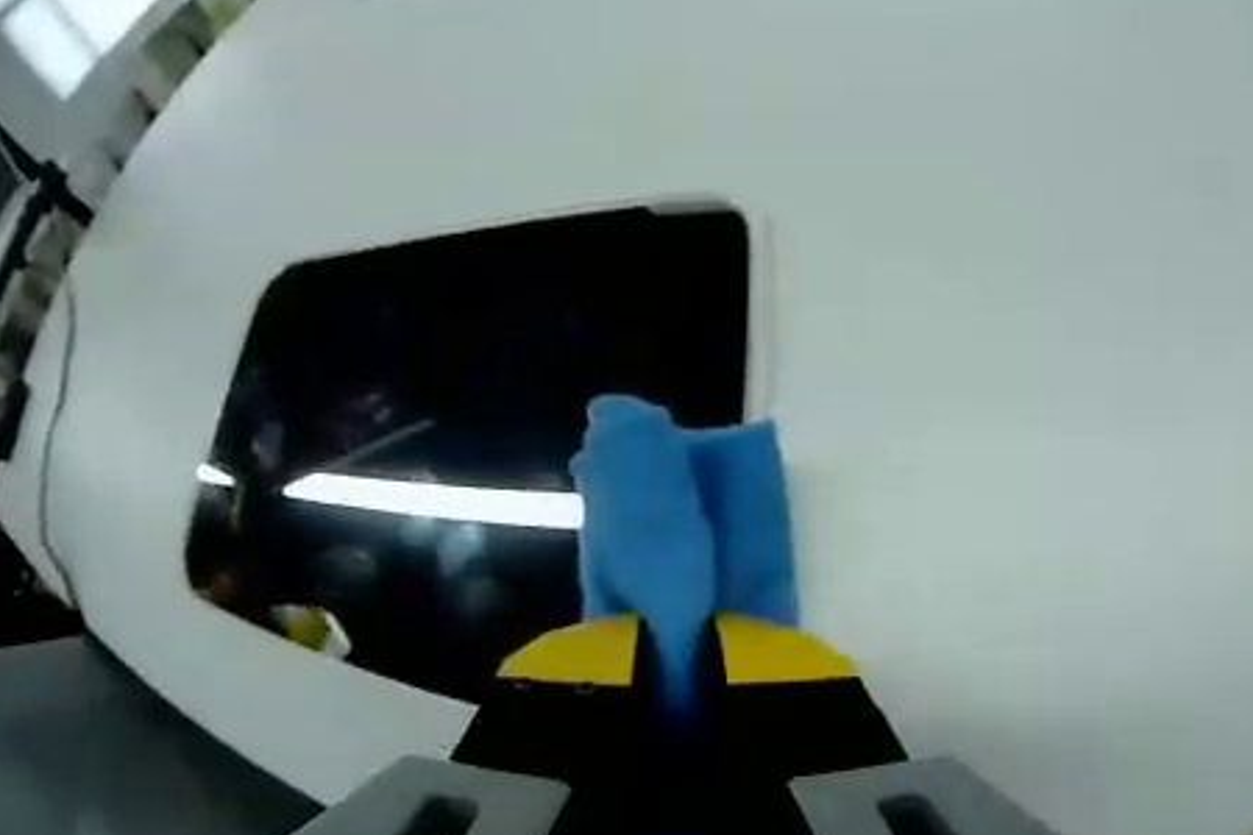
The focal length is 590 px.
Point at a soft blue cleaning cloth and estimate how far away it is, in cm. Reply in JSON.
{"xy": [686, 544], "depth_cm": 10.6}
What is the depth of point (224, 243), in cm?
29.4
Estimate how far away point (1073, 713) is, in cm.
9.3
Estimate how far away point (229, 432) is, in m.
0.21
